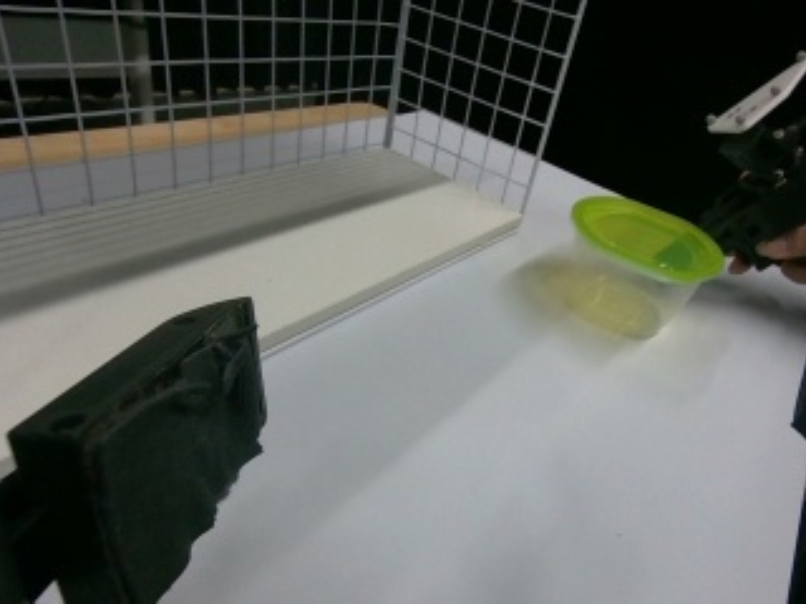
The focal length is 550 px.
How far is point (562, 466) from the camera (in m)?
0.261
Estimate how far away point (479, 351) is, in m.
0.318
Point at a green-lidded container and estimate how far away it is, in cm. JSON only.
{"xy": [633, 288], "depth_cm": 35.6}
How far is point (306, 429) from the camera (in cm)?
24.3
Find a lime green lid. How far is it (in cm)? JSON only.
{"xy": [646, 237], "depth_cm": 41.3}
